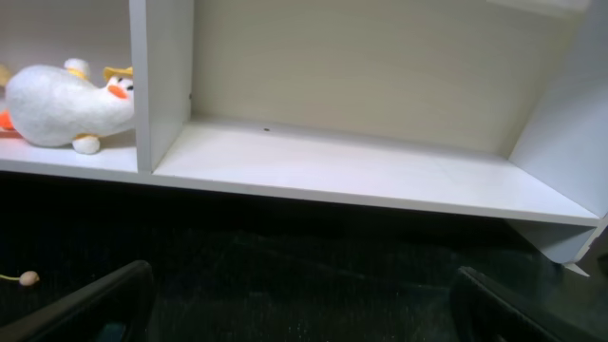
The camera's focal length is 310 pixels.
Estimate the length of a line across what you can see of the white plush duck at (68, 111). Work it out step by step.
True span ≈ 8.7 cm
Edge pixels: (63, 144), (76, 59)
Apparent span = √((76 − 63)² + (144 − 59)²) = 86 px
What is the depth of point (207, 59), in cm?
43.8
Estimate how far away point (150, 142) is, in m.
0.276
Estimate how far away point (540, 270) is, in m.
0.412
